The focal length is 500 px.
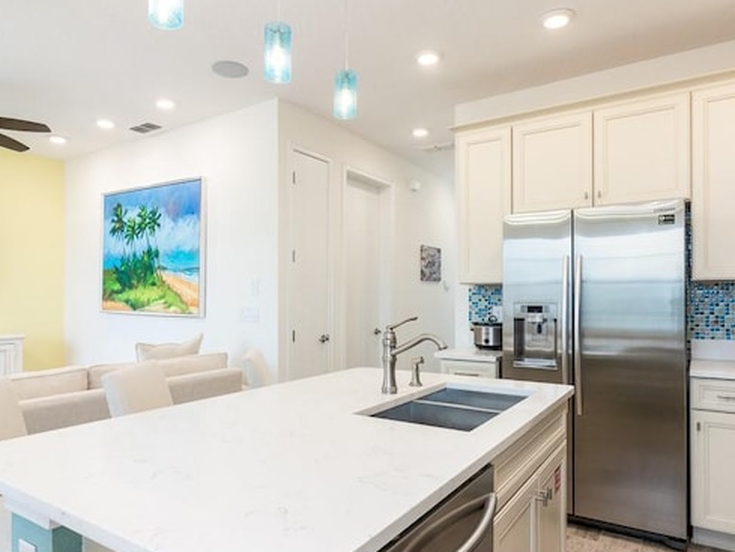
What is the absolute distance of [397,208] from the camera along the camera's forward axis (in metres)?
5.27

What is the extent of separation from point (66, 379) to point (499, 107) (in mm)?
3370

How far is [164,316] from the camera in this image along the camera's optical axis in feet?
15.1

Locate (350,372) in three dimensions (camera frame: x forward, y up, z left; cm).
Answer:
(248, -49, 8)

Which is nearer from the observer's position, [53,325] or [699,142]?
[699,142]

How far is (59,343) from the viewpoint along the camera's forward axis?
5602 mm

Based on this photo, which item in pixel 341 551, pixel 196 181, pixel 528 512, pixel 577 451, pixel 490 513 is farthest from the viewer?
pixel 196 181

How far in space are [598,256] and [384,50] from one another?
177 cm

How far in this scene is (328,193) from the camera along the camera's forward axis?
4318 mm

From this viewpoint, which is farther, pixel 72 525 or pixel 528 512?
pixel 528 512

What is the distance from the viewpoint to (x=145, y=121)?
14.5ft

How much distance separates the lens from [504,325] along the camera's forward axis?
3.13 metres

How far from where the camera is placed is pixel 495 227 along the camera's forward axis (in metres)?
3.55

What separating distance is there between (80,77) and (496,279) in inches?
128

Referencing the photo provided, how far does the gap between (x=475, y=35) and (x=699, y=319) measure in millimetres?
2190

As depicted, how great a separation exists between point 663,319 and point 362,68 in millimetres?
2373

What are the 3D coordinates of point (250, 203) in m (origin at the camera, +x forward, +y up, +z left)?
(4.02, 0.57, 0.94)

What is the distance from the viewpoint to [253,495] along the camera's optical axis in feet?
3.03

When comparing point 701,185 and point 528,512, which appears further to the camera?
point 701,185

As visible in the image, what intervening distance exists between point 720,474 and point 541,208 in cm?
181

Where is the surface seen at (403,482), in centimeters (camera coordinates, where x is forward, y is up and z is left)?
(99, -42, -7)

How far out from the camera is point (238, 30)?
2.94 meters

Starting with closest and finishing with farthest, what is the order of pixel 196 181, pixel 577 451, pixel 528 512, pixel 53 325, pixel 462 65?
1. pixel 528 512
2. pixel 577 451
3. pixel 462 65
4. pixel 196 181
5. pixel 53 325
